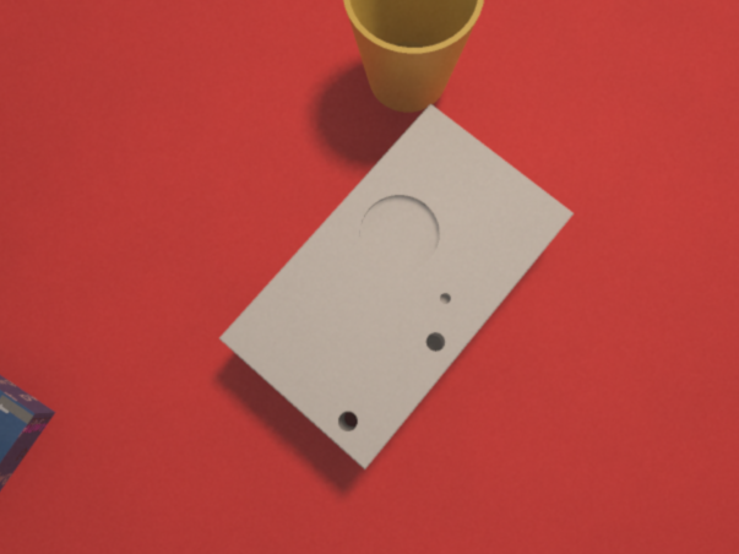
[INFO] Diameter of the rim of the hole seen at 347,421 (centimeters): 1 centimeter
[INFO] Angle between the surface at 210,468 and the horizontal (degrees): 0°
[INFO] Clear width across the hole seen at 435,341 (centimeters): 1 centimeter
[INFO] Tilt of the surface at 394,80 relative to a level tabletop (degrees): 82°
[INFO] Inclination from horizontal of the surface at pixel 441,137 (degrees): 0°
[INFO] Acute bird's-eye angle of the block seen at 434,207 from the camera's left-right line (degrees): 49°
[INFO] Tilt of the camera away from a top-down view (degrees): 11°
